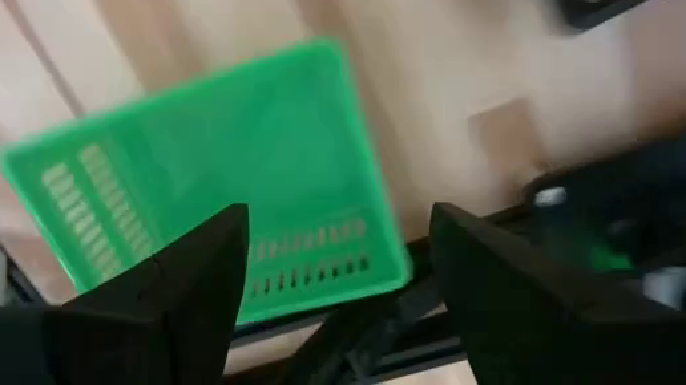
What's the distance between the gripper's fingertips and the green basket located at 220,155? Roughly 0.147 m
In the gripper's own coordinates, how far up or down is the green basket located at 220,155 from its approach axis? 0.034 m down
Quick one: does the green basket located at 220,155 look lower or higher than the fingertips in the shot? Higher
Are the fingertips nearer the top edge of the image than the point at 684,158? No
